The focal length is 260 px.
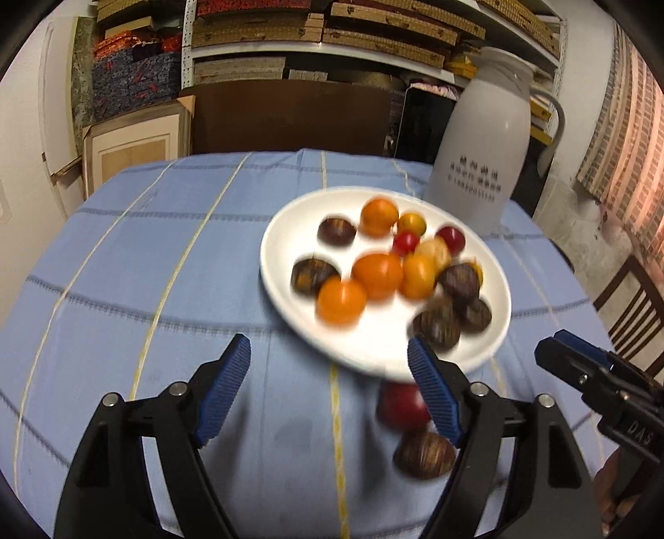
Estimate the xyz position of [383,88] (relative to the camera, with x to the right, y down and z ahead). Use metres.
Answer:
(0.236, -0.783, 0.861)

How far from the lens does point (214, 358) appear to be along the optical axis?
0.577 feet

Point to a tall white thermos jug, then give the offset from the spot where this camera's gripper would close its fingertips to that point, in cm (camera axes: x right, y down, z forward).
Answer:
[485, 137], offset (21.1, -21.6, 12.7)

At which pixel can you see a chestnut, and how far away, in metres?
[423, 454], 0.123 metres

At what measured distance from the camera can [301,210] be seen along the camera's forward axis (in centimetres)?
28.0

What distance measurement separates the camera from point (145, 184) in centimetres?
36.2

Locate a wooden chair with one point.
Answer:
(631, 307)

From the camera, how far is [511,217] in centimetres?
41.9

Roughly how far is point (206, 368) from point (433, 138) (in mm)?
1209

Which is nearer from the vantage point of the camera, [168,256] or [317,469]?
[317,469]

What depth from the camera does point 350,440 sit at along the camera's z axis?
14.5 centimetres

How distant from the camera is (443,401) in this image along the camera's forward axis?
0.07m

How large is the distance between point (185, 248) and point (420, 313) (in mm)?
251

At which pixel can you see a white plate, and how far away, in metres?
(290,231), 0.261 metres

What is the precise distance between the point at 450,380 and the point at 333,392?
11.2cm

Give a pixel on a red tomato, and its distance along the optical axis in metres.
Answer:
[400, 404], 0.138 metres

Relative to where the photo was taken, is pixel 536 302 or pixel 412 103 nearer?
pixel 536 302

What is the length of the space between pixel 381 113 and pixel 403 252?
936 mm

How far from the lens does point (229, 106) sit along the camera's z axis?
815 millimetres

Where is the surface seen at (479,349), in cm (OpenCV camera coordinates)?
(12.5, 6.3, 17.7)

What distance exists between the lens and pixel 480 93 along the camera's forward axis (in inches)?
9.31
